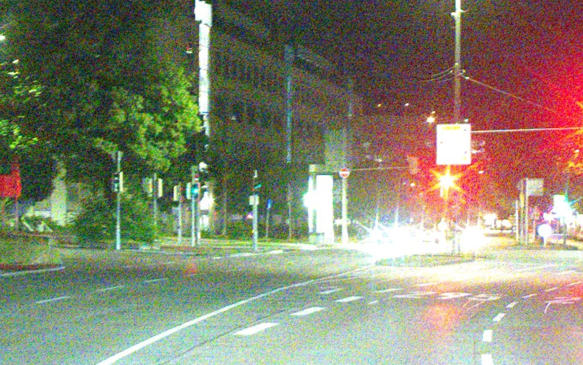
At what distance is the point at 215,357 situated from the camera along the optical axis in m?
21.5

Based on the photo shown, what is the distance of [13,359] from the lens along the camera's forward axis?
20.3 meters

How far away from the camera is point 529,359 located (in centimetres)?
2252

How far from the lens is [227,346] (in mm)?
23631

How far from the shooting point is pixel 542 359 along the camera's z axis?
2261cm

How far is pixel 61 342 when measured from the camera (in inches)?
925

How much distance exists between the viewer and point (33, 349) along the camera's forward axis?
2225cm
